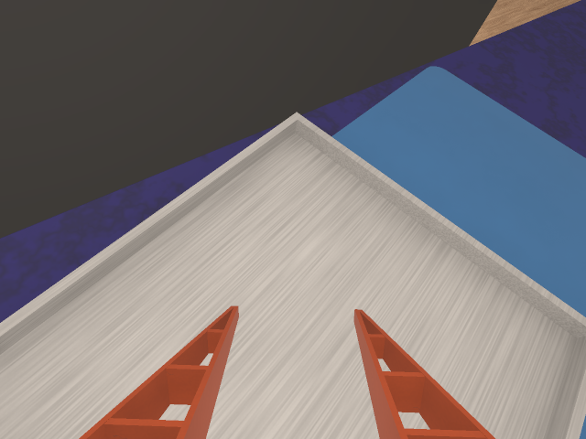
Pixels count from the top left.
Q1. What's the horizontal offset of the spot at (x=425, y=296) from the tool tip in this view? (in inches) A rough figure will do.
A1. Right by 3 in.

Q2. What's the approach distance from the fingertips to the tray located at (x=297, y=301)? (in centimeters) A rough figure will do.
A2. Around 4 cm.

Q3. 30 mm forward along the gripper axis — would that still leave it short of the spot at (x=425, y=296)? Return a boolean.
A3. True

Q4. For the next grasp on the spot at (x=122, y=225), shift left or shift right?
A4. Left.

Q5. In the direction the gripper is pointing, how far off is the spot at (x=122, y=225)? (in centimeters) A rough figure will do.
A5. Around 7 cm.

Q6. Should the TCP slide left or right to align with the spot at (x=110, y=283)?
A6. Left.

